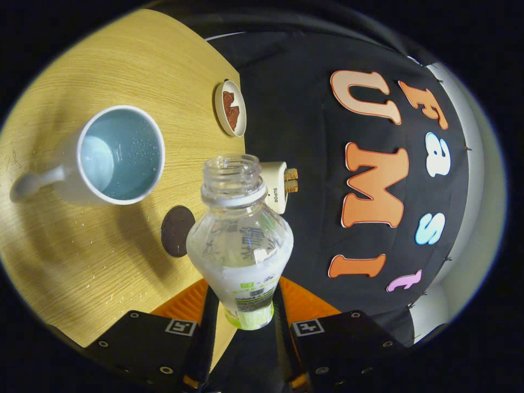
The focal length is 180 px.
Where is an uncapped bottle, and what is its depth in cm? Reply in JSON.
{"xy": [242, 240], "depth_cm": 8.0}
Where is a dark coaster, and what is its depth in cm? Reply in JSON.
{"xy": [176, 231], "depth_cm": 29.8}
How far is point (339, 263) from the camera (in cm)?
66.3
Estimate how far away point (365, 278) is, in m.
0.646
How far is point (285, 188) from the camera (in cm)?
45.8
